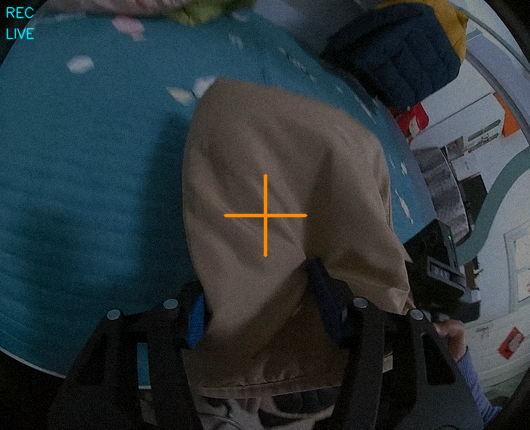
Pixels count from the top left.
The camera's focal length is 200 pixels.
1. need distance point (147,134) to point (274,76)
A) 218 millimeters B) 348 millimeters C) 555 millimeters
B) 348 millimeters
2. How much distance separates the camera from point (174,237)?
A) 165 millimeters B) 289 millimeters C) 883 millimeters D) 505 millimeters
A) 165 millimeters
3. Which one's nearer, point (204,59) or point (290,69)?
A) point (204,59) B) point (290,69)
A) point (204,59)
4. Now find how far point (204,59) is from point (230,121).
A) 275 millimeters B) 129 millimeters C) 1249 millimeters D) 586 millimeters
A) 275 millimeters
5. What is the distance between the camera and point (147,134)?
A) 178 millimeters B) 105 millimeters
A) 178 millimeters
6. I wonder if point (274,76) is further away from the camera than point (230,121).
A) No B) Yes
B) Yes
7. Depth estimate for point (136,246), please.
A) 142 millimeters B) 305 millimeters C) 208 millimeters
A) 142 millimeters
